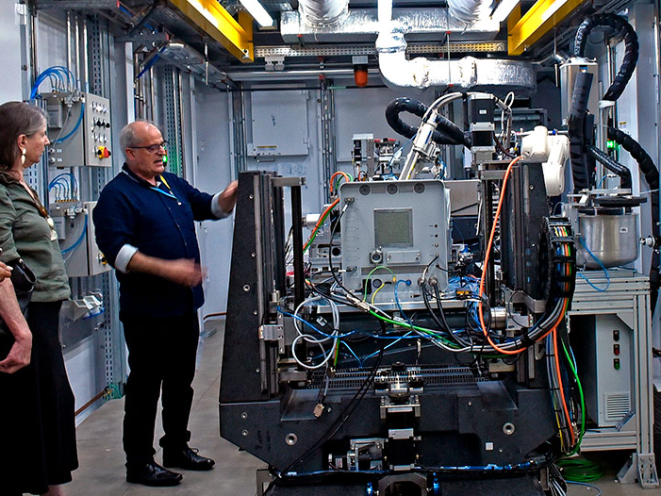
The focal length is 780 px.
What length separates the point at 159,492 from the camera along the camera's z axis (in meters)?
3.46

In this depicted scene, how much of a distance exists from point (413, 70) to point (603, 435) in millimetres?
4076

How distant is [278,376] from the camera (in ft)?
7.64

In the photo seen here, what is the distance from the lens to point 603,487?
340 cm

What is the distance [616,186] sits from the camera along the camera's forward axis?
4.22 metres

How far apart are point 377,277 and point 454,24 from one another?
13.0 feet

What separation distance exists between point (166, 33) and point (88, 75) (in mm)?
901

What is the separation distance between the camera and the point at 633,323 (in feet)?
11.2

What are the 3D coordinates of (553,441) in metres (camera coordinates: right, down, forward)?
(0.69, 0.60, 2.41)

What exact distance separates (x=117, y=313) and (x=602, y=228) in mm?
3265

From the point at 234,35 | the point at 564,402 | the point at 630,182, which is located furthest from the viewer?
the point at 234,35

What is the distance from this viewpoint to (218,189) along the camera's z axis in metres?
8.53

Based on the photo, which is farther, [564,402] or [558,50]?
[558,50]

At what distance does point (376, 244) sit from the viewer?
2.94 metres

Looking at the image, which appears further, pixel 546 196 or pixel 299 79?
pixel 299 79

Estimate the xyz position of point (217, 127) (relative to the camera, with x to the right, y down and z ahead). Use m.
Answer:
(-1.24, -1.32, 8.50)

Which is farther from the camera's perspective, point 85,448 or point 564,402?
point 85,448

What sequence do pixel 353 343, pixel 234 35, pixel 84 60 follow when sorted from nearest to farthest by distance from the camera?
pixel 353 343, pixel 84 60, pixel 234 35

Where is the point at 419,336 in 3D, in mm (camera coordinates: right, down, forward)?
(286, 285, 2502)

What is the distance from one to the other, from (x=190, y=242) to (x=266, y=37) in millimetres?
4064

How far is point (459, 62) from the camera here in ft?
22.4

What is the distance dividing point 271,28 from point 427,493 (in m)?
5.56

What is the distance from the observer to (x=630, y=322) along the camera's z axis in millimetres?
3428
